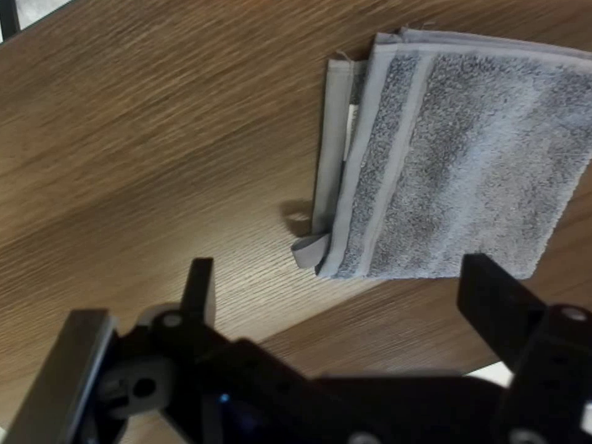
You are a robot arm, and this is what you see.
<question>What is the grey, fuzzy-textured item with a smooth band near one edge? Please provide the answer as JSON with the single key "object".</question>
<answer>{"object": "folded towel"}</answer>
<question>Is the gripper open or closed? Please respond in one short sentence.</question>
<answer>The gripper is open.</answer>
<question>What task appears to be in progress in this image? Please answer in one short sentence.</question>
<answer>The robot or hand-held gripper appears to be folding or handling a towel.</answer>
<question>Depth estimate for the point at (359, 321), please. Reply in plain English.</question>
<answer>It's 424 mm away.</answer>
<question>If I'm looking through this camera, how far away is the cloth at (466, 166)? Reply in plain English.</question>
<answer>I'd say 314 mm.</answer>
